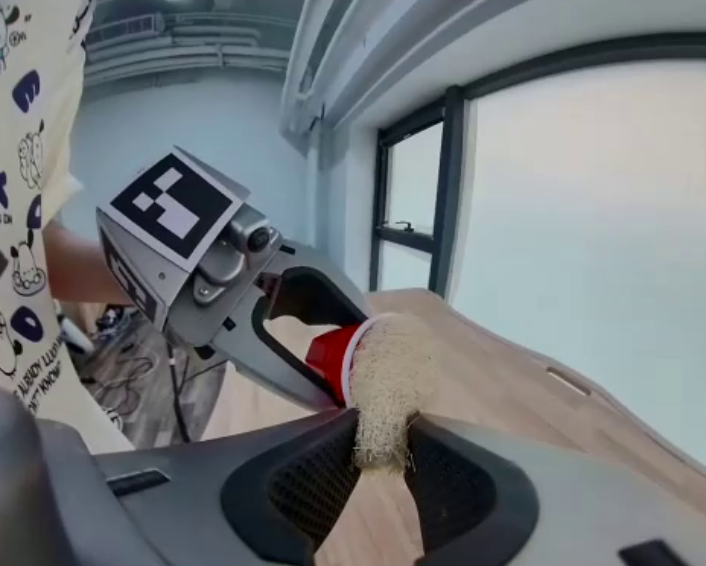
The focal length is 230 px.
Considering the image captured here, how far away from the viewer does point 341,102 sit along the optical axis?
170.9cm

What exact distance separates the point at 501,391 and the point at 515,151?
38.36 inches

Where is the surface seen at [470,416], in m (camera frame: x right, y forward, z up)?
(0.195, 0.322, -0.228)

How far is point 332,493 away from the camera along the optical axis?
2.98 inches

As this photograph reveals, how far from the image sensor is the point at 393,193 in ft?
5.847

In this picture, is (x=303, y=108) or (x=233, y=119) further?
(x=233, y=119)

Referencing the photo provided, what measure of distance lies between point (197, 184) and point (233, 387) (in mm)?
400

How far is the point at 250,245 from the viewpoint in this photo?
0.144 meters

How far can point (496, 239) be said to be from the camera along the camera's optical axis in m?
0.924

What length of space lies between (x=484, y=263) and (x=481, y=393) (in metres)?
0.814

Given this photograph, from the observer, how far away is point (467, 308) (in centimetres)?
113.6

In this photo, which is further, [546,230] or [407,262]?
[407,262]

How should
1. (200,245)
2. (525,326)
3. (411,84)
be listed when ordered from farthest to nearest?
1. (411,84)
2. (525,326)
3. (200,245)

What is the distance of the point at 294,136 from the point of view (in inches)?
94.53

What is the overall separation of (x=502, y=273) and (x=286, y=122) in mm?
2448

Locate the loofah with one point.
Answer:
(385, 391)

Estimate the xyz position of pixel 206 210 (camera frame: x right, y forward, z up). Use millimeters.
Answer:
(-86, 123, 42)

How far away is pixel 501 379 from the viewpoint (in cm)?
39.9
